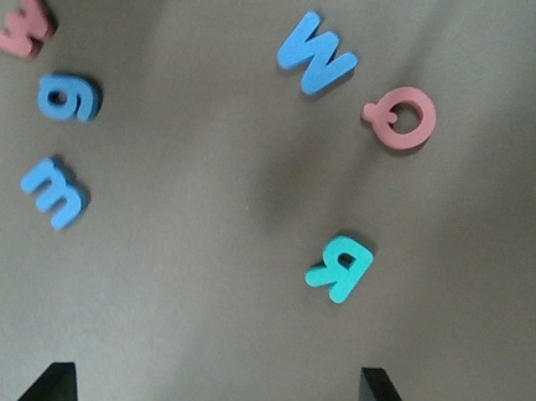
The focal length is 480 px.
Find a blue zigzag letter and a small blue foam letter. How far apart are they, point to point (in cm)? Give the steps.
Blue zigzag letter: at (301, 48), depth ~ 25.8 cm
Small blue foam letter: at (339, 272), depth ~ 26.5 cm
Offset across the image ~ 12.3 cm
Depth offset = 26.5 - 25.8 = 0.7 cm
Straight-line distance = sqrt(offset across the image**2 + depth offset**2) = sqrt(12.3**2 + 0.7**2) = 12.3 cm
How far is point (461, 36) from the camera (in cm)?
25.8
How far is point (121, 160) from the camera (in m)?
0.28
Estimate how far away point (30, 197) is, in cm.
28.3
